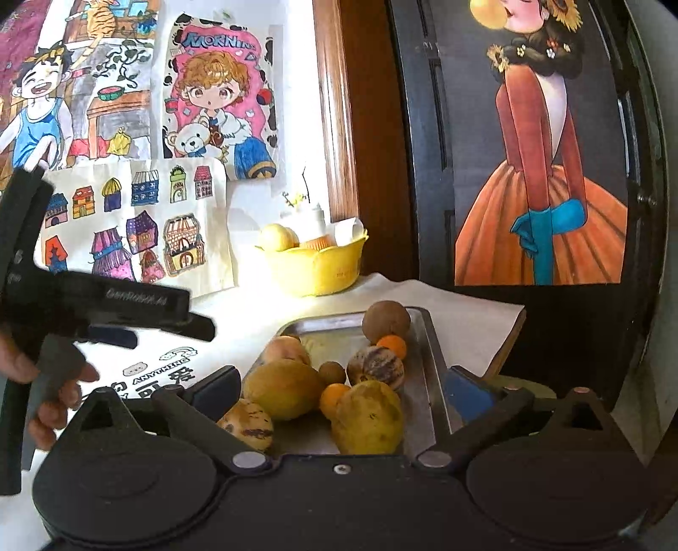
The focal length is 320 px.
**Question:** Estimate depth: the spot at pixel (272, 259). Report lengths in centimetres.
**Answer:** The camera is 53.5 cm from the spot at pixel (272, 259).

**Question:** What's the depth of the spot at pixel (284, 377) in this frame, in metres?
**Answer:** The spot at pixel (284, 377) sits about 0.249 m away.

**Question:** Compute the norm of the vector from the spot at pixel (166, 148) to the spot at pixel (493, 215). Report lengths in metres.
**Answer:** My estimate is 0.768 m.

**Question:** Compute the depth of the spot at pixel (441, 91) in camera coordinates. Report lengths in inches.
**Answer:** Roughly 26.5 in from the viewpoint.

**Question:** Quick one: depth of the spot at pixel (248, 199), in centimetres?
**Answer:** Depth: 60.4 cm.

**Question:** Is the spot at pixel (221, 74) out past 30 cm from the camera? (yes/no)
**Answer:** yes

